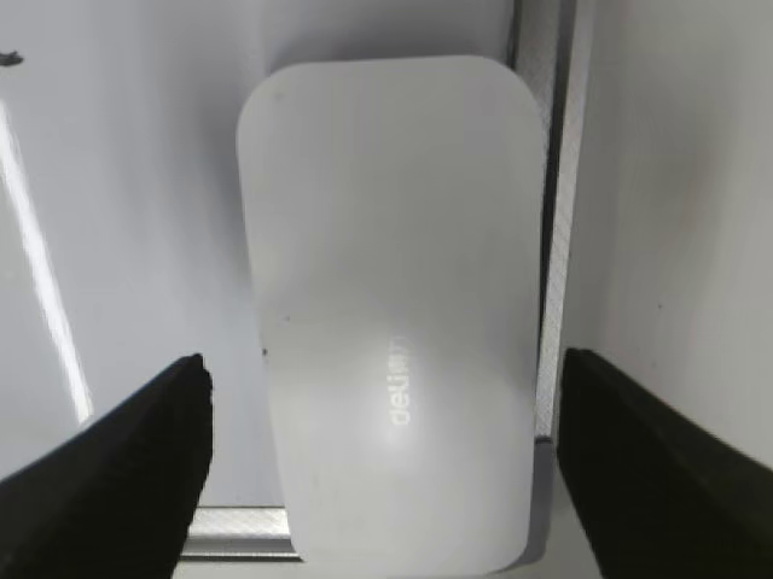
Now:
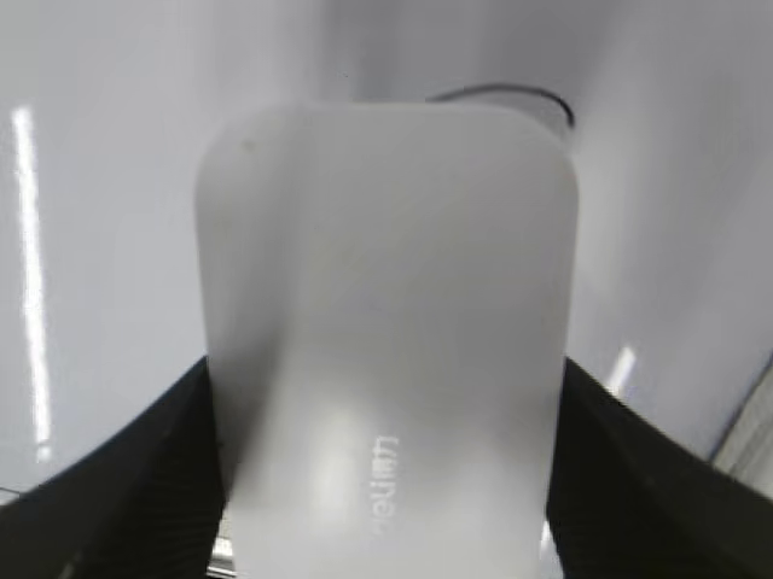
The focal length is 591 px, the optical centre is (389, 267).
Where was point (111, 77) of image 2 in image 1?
out of view
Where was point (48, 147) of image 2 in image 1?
out of view
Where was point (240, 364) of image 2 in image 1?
moved
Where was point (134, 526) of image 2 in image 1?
on the gripper
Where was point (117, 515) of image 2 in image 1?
on the gripper
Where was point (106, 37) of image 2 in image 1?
out of view
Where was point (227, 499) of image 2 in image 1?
on the gripper
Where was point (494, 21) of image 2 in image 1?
out of view
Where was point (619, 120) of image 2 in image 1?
out of view
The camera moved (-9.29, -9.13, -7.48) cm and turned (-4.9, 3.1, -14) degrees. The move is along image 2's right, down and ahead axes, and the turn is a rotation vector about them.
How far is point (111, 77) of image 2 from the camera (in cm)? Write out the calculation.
In image 1: out of view, so can't triangulate
Estimated depth ≈ 18.7 cm
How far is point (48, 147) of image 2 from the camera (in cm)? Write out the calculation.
In image 1: out of view, so can't triangulate
Estimated depth ≈ 20.0 cm
